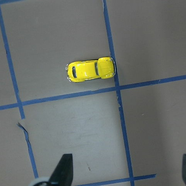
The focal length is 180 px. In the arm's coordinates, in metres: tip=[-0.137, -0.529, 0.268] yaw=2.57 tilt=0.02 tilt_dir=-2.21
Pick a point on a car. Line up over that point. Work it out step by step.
Car: at (90, 69)
Spot straight below the gripper: (118, 106)
Gap right in the picture ≈ -0.058 m
Gap up in the picture ≈ 0.089 m
Picture right, in the arm's axes = (cos(yaw), sin(yaw)) = (cos(2.57), sin(2.57)) = (-0.841, 0.541)
Picture up, in the arm's axes = (-sin(yaw), cos(yaw)) = (-0.541, -0.841)
Move = gap right × picture right + gap up × picture up = -0.058 × (-0.841, 0.541) + 0.089 × (-0.541, -0.841) = (0.001, -0.106) m
Goal = tip + move = (-0.137, -0.529) + (0.001, -0.106) = (-0.136, -0.635) m
Distance to move = √(0.001² + (-0.106)²) = 0.106 m
Lined up to begin with (within 0.02 m)? 0.106 ≥ 0.02, so no
